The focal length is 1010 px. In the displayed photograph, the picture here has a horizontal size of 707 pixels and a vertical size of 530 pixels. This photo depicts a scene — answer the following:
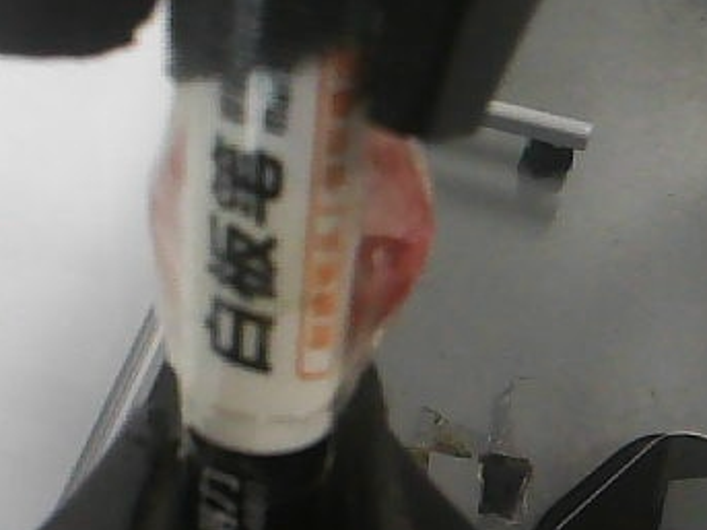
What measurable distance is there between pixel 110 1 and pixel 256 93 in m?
0.016

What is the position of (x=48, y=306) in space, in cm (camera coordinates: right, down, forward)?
(-11.6, 1.6, 37.7)

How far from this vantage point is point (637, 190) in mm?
1253

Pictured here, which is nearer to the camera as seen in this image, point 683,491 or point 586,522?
point 683,491

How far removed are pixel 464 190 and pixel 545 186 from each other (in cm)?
9.6

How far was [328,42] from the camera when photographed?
0.231 feet

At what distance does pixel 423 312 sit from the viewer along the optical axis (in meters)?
1.191

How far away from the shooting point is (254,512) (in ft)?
0.305

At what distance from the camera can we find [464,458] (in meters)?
1.114

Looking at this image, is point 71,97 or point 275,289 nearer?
point 275,289

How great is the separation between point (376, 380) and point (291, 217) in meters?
0.036

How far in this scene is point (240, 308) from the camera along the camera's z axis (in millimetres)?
82

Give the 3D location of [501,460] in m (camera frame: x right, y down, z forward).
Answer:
(0.158, 0.210, 1.113)

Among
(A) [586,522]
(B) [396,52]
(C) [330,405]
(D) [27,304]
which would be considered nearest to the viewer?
(B) [396,52]

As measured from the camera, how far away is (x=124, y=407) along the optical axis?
1.300ft

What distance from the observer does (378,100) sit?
75 mm

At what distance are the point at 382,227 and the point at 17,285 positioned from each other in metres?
0.307

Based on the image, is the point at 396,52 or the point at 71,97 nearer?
the point at 396,52

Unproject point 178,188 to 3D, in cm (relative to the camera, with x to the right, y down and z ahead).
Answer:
(-1.4, -0.6, 8.2)

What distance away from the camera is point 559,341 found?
117.2 centimetres

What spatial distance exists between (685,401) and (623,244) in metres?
0.195

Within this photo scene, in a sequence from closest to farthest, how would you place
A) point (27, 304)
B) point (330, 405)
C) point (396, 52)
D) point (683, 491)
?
point (396, 52)
point (330, 405)
point (27, 304)
point (683, 491)
